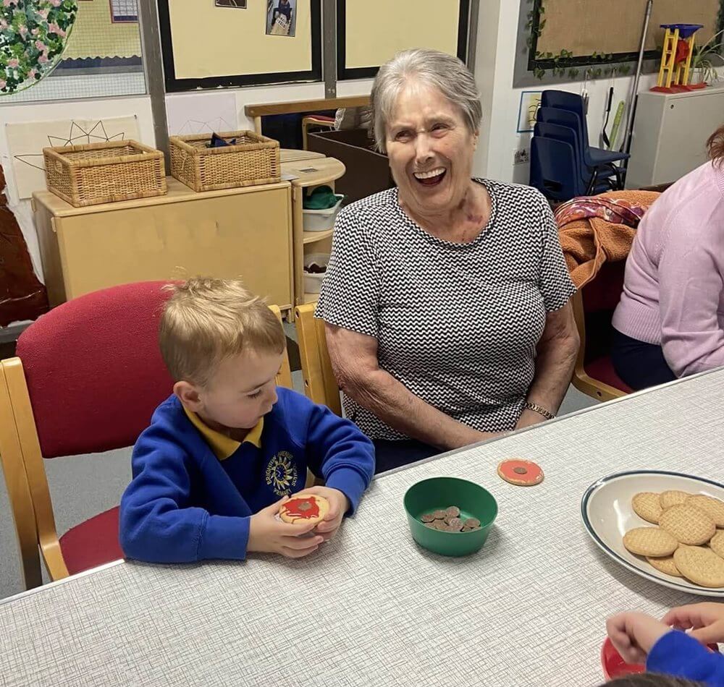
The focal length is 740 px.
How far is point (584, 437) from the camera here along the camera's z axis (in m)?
1.17

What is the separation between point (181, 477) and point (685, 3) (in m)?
5.01

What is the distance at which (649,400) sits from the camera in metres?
1.29

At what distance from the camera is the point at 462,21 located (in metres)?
3.99

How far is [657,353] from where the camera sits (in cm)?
176

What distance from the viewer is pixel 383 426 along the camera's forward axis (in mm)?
1494

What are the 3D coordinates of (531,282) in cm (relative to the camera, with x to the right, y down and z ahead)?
(34, -12, 150)

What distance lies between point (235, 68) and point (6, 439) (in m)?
2.59

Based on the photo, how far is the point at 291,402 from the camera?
1.14 metres

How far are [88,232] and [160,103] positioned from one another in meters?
0.81

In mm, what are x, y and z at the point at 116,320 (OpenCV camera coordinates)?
(-429, -40, 1293)

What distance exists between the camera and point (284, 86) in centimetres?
353

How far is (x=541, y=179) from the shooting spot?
4121 mm

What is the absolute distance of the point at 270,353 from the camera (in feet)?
3.34

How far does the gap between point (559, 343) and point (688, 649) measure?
1.03 m

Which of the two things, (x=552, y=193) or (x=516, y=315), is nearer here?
(x=516, y=315)

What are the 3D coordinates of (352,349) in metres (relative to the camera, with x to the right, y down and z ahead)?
(-0.02, 0.01, 1.40)

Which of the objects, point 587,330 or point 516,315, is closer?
point 516,315

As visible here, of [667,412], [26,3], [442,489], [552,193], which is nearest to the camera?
[442,489]

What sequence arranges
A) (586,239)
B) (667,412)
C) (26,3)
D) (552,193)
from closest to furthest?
1. (667,412)
2. (586,239)
3. (26,3)
4. (552,193)

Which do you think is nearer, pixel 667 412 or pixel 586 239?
pixel 667 412

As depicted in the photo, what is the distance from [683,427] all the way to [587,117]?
3.90 metres

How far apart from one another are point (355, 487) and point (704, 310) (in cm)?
98
